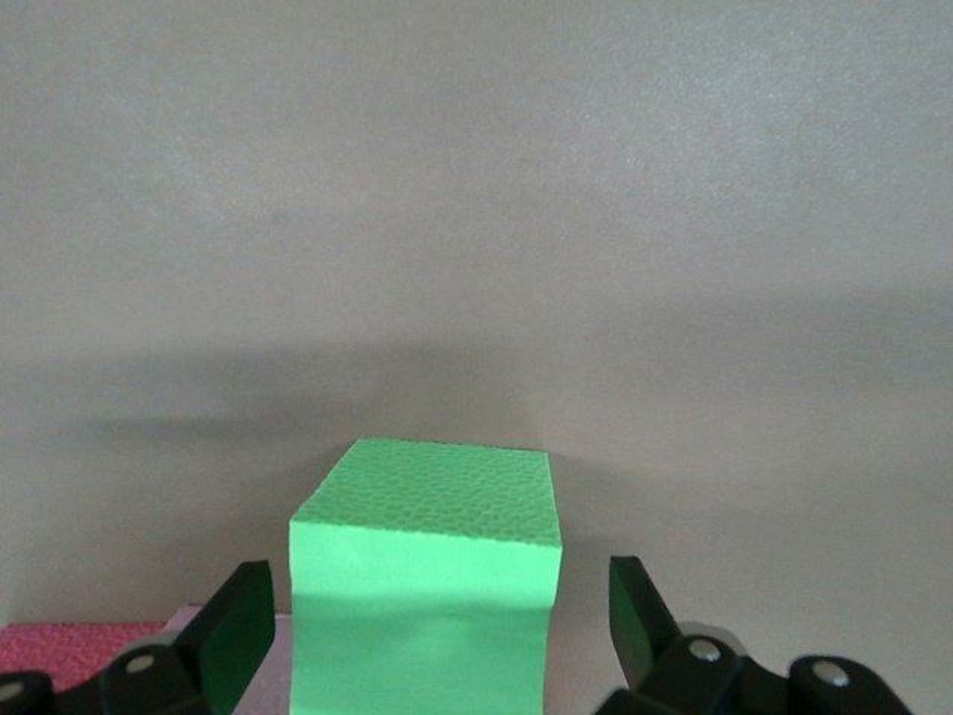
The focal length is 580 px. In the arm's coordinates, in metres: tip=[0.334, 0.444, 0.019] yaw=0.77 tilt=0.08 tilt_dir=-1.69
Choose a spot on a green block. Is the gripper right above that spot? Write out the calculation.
Green block: at (425, 572)
Spot straight below the gripper: (442, 569)
Error right in the picture ≈ 0.002 m
Error up in the picture ≈ 0.023 m
Picture right, in the arm's axes = (cos(yaw), sin(yaw)) = (cos(0.77), sin(0.77)) = (0.718, 0.696)
Picture up, in the arm's axes = (-sin(yaw), cos(yaw)) = (-0.696, 0.718)
Move = error right × picture right + error up × picture up = 0.002 × (0.718, 0.696) + 0.023 × (-0.696, 0.718) = (-0.015, 0.018) m
Goal = tip + move = (0.334, 0.444) + (-0.015, 0.018) = (0.319, 0.462) m
Distance to move = √((-0.015)² + 0.018²) = 0.023 m
Lined up (within 0.02 m)? 0.023 ≥ 0.02, so no
